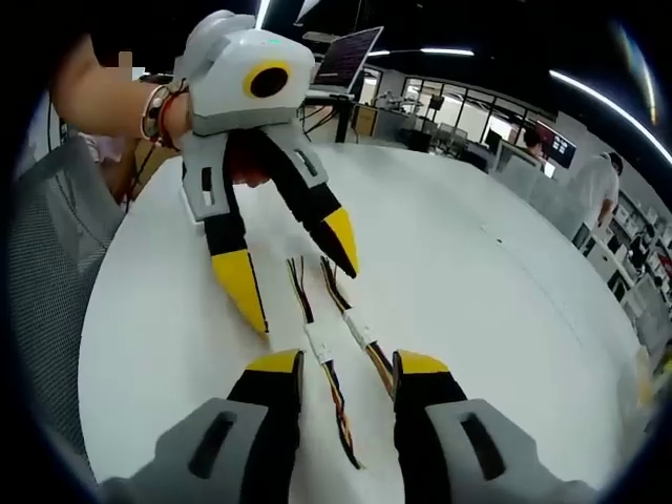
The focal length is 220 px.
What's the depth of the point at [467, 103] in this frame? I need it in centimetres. Roughly 374.8 cm.
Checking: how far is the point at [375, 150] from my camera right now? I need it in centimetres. I'd estimate 62.0 cm.
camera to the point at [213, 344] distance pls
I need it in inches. The depth is 5.2 in.
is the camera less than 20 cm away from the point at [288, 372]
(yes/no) yes
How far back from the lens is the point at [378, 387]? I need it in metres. Estimated at 0.131 m.
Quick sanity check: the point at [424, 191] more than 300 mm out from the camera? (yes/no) yes
